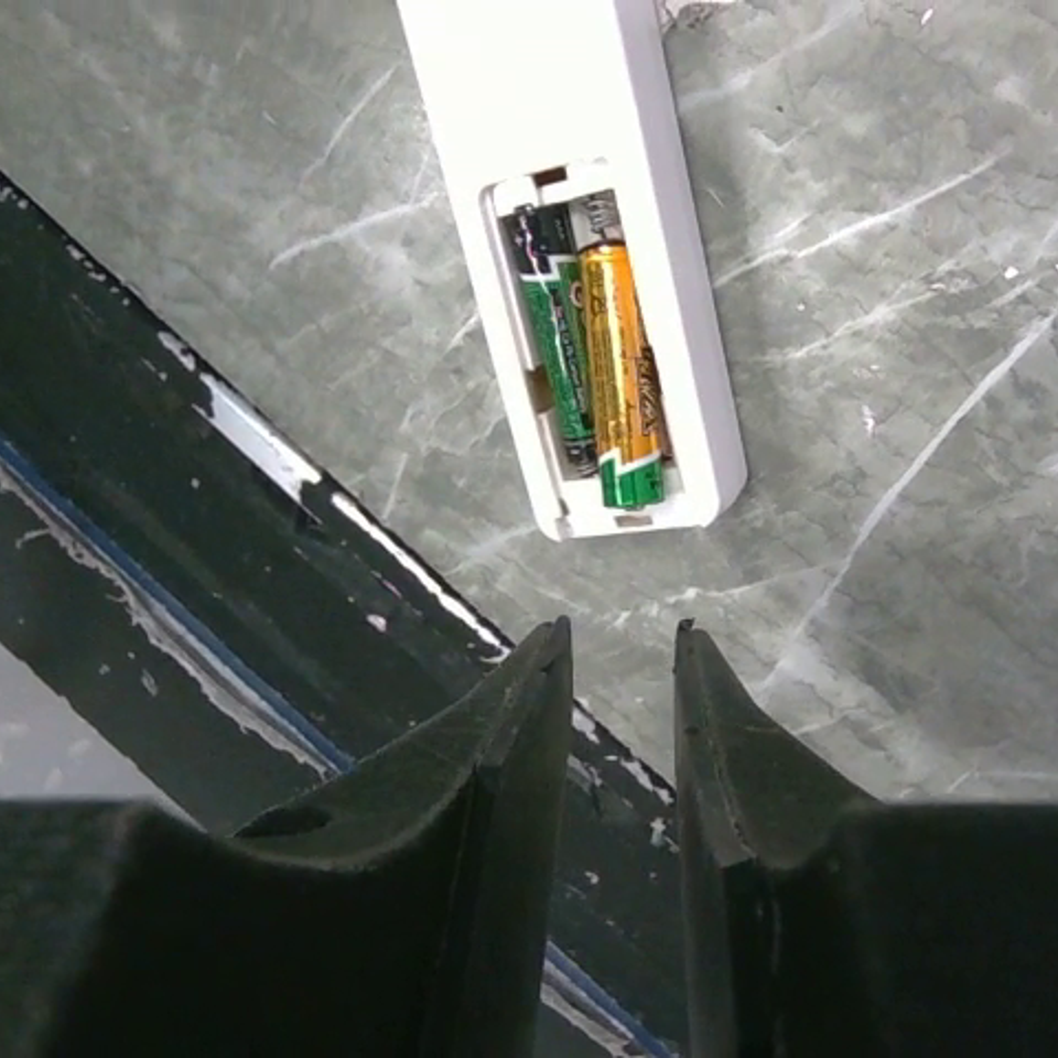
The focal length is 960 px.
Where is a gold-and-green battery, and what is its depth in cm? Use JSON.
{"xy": [622, 373], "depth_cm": 15.4}
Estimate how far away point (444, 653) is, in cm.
21.6
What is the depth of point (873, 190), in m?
0.153
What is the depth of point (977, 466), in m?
0.163
